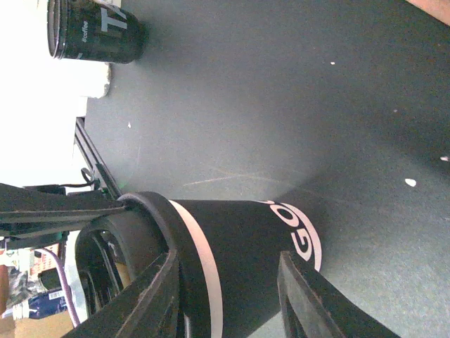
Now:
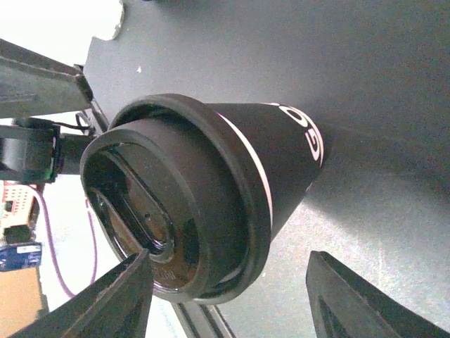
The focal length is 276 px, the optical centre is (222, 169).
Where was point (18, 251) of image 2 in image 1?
[50, 298]
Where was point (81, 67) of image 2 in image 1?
[83, 119]
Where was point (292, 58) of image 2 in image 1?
[251, 121]
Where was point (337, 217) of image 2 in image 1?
hidden
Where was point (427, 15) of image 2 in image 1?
[355, 85]
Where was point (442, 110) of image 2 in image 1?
[382, 176]
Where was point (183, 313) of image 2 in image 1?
out of view
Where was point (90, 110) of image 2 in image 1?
[94, 162]
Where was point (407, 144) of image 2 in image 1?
[358, 208]
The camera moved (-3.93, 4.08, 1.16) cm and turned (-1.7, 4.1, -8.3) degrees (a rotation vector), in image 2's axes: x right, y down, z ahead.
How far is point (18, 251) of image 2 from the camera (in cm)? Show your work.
Same point in image 1: (50, 298)
Lens distortion: small
Without the rotation = (50, 298) rotated by (1.7, -4.1, 8.3) degrees = (6, 266)
Parallax in y = 266 − 251 = 15 px
Pixels from centre = 266 − 169 = 97 px
Depth = (focal length × move down − pixels from centre × move ahead) / parallax = (276 × 4.08 − 97 × 1.16) / 15 = (1126.08 − 112.52) / 15 = 1013.56 / 15 = 67.6 cm
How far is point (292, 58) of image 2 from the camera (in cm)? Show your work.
Same point in image 1: (251, 121)
Lens distortion: small
Without the rotation = (251, 121) rotated by (1.7, -4.1, 8.3) degrees = (239, 116)
Parallax in y = 116 − 58 = 58 px
Pixels from centre = 116 − 169 = -53 px
Depth = (focal length × move down − pixels from centre × move ahead) / parallax = (276 × 4.08 − (-53) × 1.16) / 58 = (1126.08 − (-61.48)) / 58 = 1187.56 / 58 = 20.5 cm
